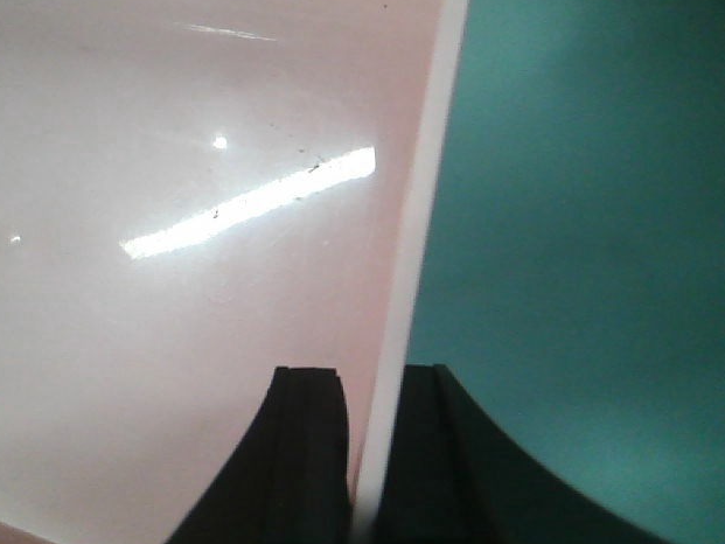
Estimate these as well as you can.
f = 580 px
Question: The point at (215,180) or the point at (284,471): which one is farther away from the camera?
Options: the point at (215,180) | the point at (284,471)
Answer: the point at (215,180)

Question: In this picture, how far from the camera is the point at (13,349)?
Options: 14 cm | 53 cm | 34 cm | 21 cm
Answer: 21 cm

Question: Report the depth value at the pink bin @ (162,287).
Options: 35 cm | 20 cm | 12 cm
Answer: 20 cm

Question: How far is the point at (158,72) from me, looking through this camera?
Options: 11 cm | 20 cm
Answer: 20 cm

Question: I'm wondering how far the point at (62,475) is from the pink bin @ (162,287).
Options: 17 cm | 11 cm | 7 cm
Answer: 7 cm

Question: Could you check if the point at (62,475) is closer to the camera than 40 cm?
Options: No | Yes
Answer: Yes

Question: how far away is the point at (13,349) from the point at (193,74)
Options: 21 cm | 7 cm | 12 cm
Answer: 12 cm

